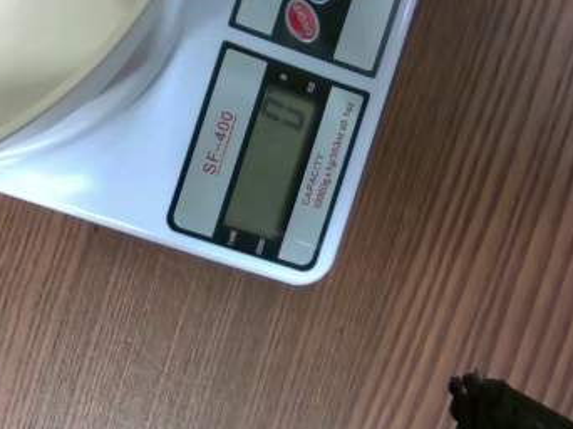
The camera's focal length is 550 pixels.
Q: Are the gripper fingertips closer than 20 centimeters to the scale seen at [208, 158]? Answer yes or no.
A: yes
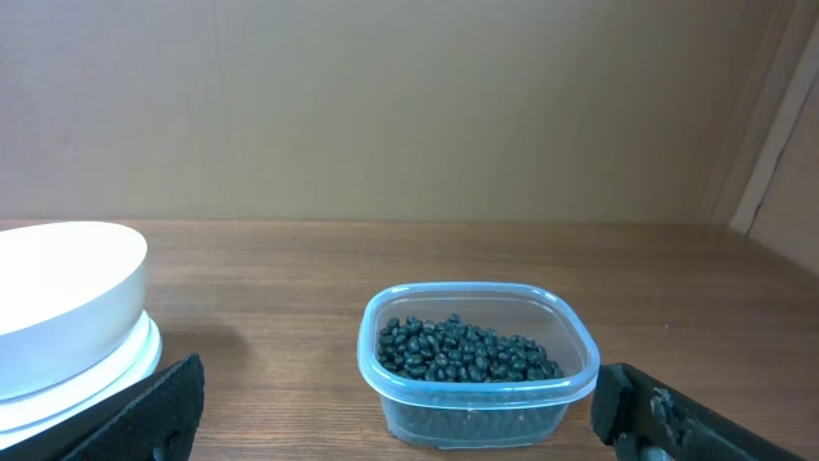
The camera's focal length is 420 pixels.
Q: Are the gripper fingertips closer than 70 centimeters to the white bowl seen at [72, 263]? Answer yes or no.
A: yes
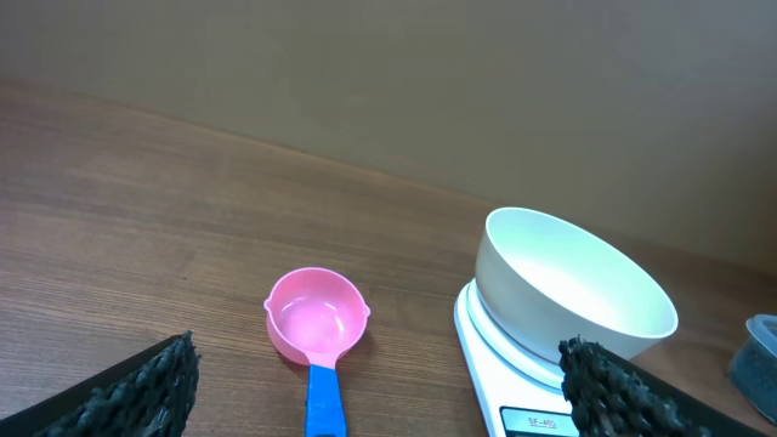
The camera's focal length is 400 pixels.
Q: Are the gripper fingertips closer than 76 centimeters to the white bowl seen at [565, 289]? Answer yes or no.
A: yes
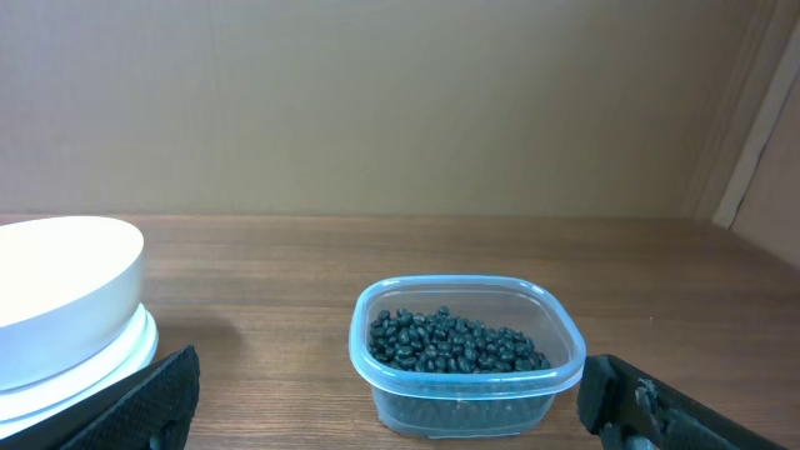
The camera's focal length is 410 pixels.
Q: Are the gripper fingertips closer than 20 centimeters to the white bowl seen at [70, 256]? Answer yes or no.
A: no
